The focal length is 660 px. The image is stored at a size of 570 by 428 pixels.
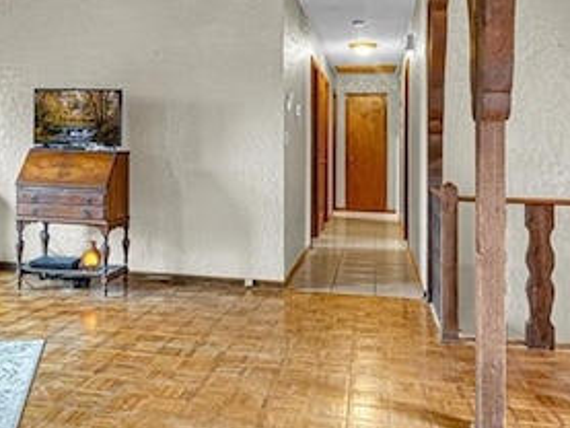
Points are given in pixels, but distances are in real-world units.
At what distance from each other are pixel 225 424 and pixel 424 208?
2877 millimetres

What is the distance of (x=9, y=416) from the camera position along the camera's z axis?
2683 mm

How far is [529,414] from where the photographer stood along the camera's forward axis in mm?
2911

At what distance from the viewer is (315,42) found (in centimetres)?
753

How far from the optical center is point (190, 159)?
5255 millimetres

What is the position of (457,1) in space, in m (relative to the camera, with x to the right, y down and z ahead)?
(1.23, -1.53, 4.66)

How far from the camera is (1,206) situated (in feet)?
18.3

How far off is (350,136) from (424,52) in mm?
5878

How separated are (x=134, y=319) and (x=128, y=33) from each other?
242cm

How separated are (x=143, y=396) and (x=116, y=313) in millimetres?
1463

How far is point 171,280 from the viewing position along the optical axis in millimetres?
5366

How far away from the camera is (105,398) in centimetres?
292

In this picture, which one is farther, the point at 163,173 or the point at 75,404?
the point at 163,173

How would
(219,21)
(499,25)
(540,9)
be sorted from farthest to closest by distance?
(219,21), (540,9), (499,25)

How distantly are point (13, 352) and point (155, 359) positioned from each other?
76 cm

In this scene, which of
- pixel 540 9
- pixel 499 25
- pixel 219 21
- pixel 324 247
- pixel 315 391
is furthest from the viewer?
pixel 324 247

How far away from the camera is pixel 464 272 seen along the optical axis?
4.72 metres

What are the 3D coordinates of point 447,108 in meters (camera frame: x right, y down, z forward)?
(1.15, -0.77, 4.71)

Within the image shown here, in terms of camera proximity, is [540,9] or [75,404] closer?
[75,404]

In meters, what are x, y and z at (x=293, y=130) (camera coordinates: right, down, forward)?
(0.06, -0.75, 5.77)

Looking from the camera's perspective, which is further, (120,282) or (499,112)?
(120,282)

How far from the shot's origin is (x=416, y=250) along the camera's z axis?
601 cm

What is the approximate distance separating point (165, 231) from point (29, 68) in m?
1.83
